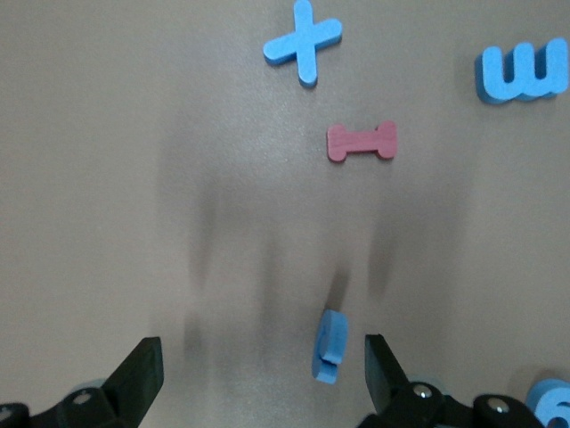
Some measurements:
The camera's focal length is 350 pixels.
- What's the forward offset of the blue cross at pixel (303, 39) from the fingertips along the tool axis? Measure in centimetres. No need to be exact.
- 1 centimetre
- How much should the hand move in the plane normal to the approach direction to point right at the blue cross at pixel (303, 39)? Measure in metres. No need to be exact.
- 0.02 metres to the right and 0.14 metres up
